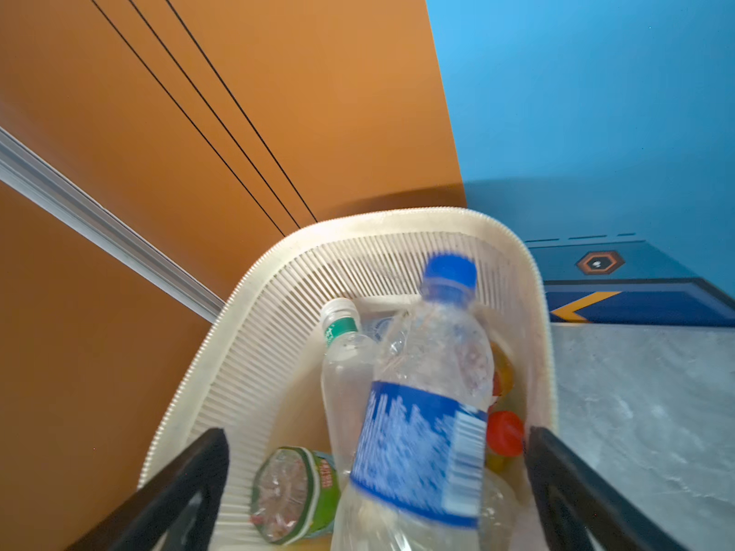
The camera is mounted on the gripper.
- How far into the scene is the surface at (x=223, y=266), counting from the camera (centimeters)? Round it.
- Around 61 cm.
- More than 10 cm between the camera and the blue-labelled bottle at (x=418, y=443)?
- Yes.
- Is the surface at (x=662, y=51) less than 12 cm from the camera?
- No.
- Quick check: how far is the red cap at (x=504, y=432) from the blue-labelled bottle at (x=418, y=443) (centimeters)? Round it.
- Around 11 cm.
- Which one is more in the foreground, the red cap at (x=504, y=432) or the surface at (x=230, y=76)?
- The red cap at (x=504, y=432).
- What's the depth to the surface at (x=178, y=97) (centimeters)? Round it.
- Around 33 cm.
